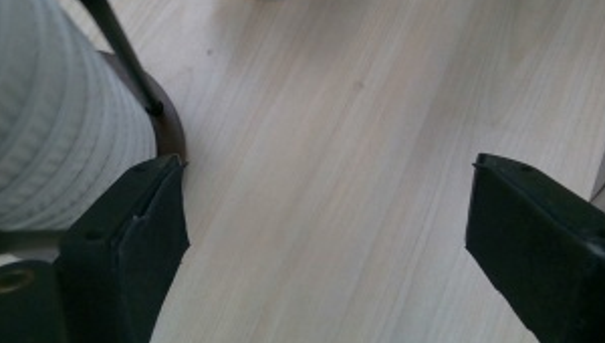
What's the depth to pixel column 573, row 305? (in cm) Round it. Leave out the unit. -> 7
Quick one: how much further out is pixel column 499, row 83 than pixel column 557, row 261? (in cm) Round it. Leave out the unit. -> 19
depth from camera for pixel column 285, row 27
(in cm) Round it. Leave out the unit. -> 25
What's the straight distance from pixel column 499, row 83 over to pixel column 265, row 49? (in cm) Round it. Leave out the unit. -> 14
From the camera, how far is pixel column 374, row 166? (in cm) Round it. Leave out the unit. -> 24
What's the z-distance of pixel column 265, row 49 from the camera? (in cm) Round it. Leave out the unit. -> 24
